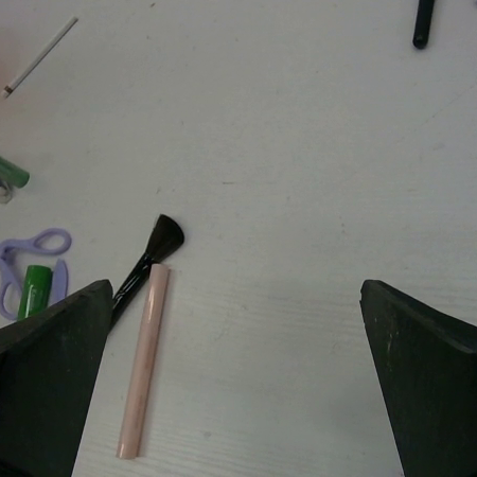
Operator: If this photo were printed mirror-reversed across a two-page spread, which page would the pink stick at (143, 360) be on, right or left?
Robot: right
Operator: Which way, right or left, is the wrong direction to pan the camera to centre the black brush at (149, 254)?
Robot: right
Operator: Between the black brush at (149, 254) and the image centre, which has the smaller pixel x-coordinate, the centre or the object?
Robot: the object
